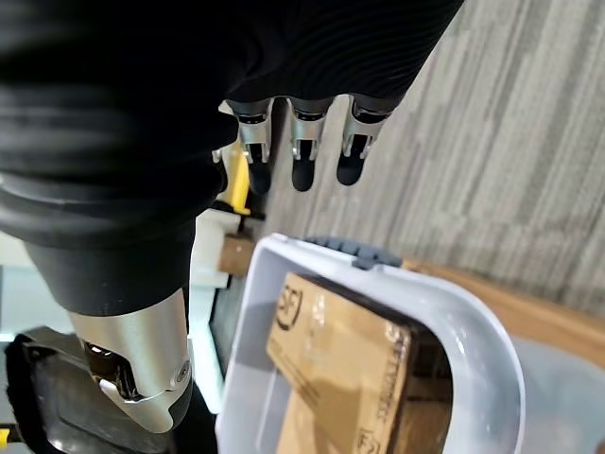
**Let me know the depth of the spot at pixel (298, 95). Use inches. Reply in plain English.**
The range from the camera to the spot at pixel (298, 95) is 3.4 inches.

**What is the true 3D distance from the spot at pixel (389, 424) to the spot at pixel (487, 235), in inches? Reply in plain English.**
The distance from the spot at pixel (389, 424) to the spot at pixel (487, 235) is 18.9 inches.

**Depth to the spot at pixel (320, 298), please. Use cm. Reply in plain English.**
Measured from the camera, the spot at pixel (320, 298) is 32.6 centimetres away.

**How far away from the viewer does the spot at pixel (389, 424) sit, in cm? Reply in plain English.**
The estimated depth of the spot at pixel (389, 424) from the camera is 22.0 centimetres.

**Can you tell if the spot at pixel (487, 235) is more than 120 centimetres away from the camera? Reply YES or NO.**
NO

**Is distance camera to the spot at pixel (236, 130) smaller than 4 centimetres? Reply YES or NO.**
NO

